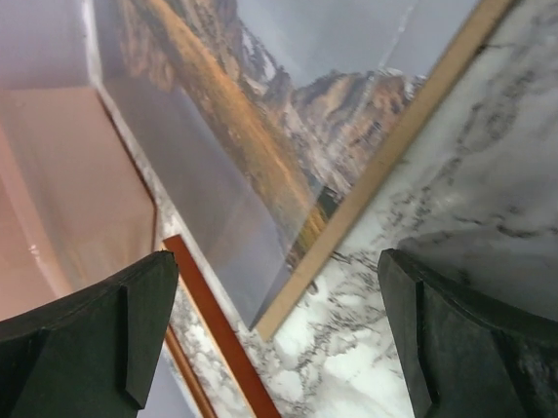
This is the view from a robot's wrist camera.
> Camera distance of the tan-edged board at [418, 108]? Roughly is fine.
approximately 0.11 metres
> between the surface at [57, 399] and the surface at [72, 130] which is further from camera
the surface at [72, 130]
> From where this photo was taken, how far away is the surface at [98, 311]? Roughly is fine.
approximately 0.09 metres
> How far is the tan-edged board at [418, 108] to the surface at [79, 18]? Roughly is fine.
approximately 0.42 metres
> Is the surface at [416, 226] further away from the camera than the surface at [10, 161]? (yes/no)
no
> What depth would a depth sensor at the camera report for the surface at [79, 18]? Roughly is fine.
approximately 0.41 metres
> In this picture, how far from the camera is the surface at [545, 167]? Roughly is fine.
approximately 0.09 metres
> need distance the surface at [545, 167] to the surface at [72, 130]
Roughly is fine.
approximately 0.46 metres
